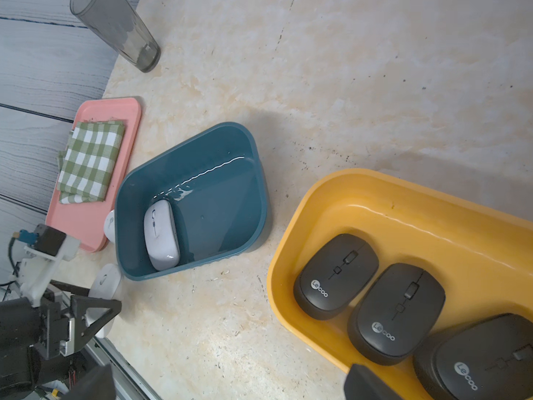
Which one is less far from the gripper tips: the blue bin at (x=206, y=175) or the yellow bin at (x=504, y=264)? The yellow bin.
